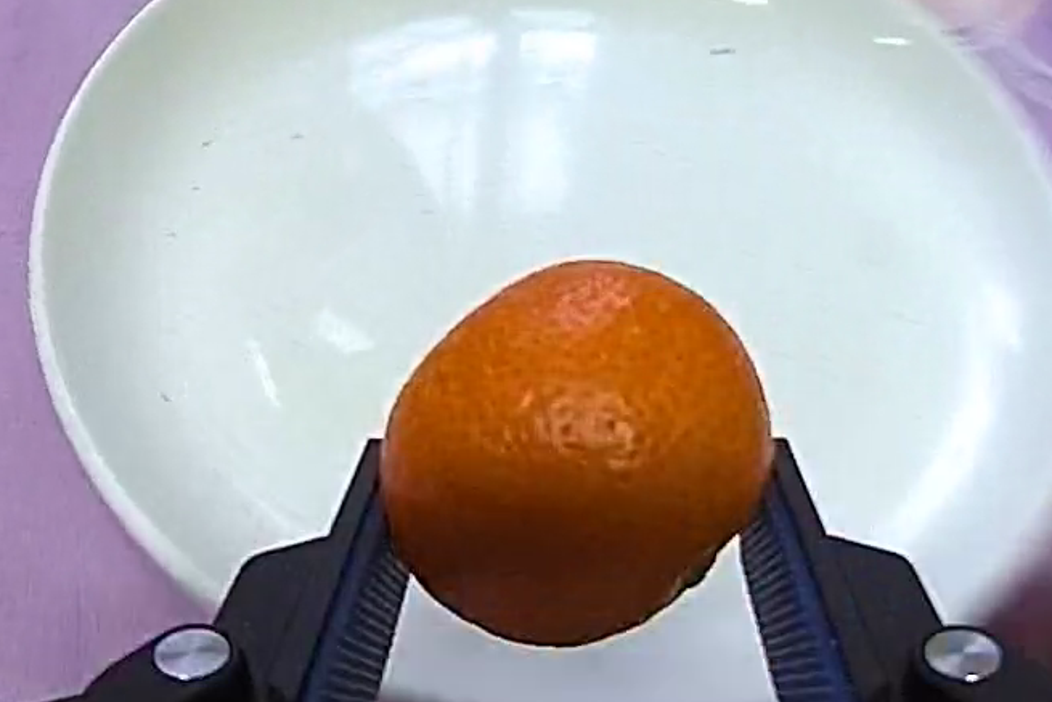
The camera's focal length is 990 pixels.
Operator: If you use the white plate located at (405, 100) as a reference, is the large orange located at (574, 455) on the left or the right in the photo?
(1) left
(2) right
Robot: 2
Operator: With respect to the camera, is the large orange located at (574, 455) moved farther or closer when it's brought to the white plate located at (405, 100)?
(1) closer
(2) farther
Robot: 2
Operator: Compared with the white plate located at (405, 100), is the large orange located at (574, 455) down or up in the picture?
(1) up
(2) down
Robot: 2
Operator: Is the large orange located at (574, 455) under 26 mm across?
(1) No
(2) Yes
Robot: 1
